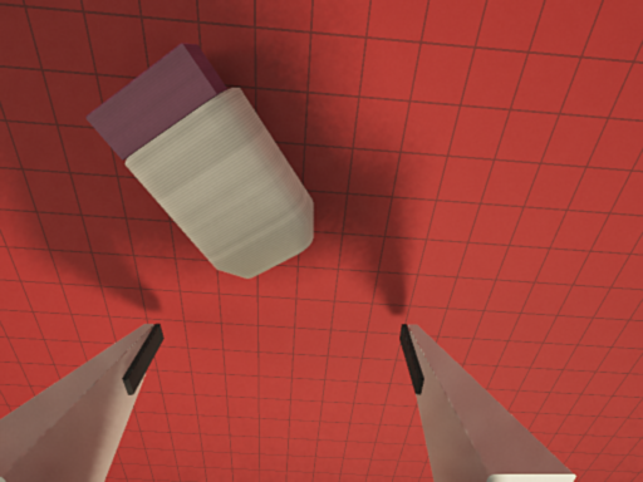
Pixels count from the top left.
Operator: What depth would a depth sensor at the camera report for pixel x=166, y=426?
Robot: About 131 millimeters.
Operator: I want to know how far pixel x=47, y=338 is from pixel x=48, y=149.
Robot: About 63 millimeters.
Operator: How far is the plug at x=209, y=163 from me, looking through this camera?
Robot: About 67 millimeters.
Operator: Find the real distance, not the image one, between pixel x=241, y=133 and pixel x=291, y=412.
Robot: About 103 millimeters.
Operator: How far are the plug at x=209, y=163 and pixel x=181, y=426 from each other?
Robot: About 110 millimeters.
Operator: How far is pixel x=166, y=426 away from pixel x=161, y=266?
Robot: About 72 millimeters.
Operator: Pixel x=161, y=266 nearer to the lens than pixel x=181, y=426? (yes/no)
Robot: Yes.
